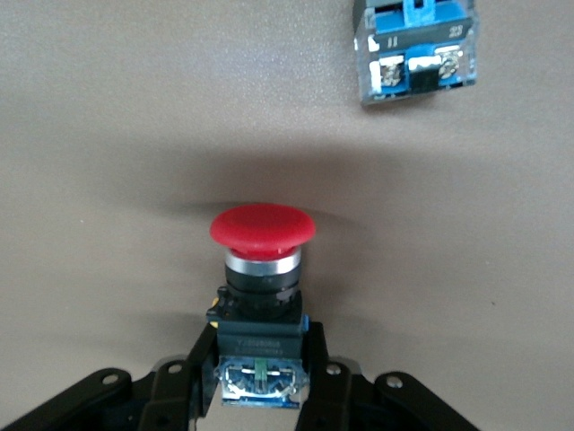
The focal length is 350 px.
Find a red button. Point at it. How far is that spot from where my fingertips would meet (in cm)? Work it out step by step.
Where the fingertips would meet: pixel (266, 343), depth: about 16.4 cm
Red button: pixel (260, 231), depth: about 11.9 cm
Forward = object depth - fingertip depth = 11.9 - 16.4 = -4.5 cm
Right of the fingertips: about 0.1 cm
Down from the fingertips: about -5.5 cm
Straight-line distance = sqrt(forward^2 + right^2 + down^2) = sqrt((-4.5)^2 + 0.1^2 + (-5.5)^2) = 7.1 cm
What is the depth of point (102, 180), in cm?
14.9
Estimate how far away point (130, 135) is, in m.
0.143
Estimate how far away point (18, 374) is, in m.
0.180
